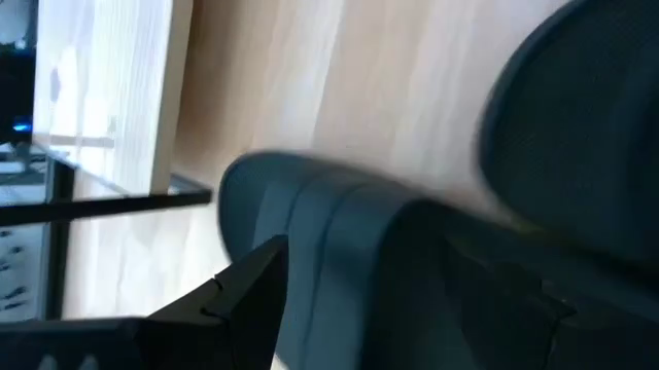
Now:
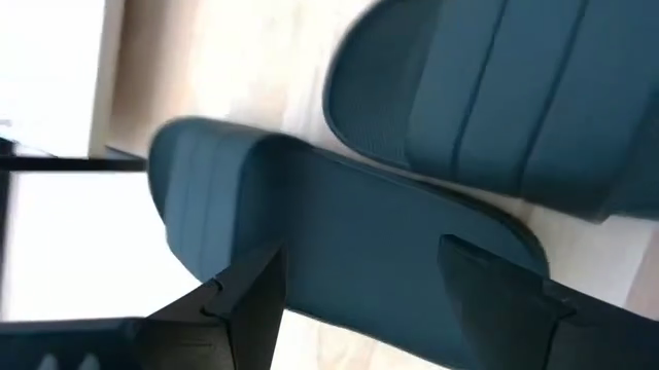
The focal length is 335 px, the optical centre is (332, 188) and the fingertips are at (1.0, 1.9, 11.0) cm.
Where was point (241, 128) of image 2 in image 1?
[360, 178]
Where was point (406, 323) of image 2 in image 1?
out of view
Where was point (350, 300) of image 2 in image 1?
out of view
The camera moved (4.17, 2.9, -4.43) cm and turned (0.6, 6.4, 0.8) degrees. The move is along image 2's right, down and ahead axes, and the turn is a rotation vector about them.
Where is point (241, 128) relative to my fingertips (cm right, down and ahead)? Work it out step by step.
Match in image 1: (360, 178)
Lens distortion: small
Corrected for the turn = (360, 178) rotated by (-0.6, -6.4, -0.8) degrees = (322, 181)
Shift in x = 322 - 241 = 81 px
Pixels from centre = 322 - 332 = -10 px
Depth = (focal length · move right - pixels from centre · move ahead) / shift = (335 · 4.17 - (-10) · (-4.43)) / 81 = (1396.95 - 44.3) / 81 = 1352.65 / 81 = 16.7 cm
Right of the camera = (x - centre x) · depth / focal length = (241 - 332) · 16.7 / 335 = -4.5 cm
Down from the camera = (y - centre y) · depth / focal length = (128 - 188) · 16.7 / 335 = -3.0 cm
From the fingertips = (right, down, depth) - fingertips = (-4.5, -3.0, 16.7) - (1.0, 1.9, 11.0) = (-5.5, -4.9, 5.7) cm
Between the fingers? no
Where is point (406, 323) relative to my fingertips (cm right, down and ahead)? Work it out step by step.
Match in image 1: out of view, so can't triangulate
Depth by eye ≈ 14.9 cm
Right of the camera = (x - centre x) · depth / focal length = (406 - 332) · 14.9 / 335 = 3.3 cm
Down from the camera = (y - centre y) · depth / focal length = (323 - 188) · 14.9 / 335 = 6.0 cm
From the fingertips = (right, down, depth) - fingertips = (3.3, 6.0, 14.9) - (1.0, 1.9, 11.0) = (2.3, 4.1, 3.9) cm
Between the fingers? no
